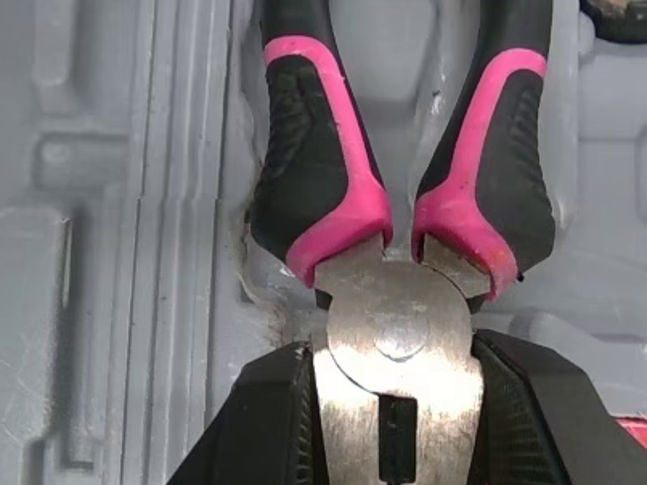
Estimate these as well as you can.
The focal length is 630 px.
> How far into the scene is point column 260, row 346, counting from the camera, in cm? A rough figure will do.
It's roughly 13 cm from the lens.
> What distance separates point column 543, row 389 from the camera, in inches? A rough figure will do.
3 in, roughly.
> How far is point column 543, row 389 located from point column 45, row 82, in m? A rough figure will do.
That's roughly 0.13 m.
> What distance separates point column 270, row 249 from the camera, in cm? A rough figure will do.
Around 10 cm.
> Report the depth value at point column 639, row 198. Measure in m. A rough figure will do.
Estimated at 0.14 m.
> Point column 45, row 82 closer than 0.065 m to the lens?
no
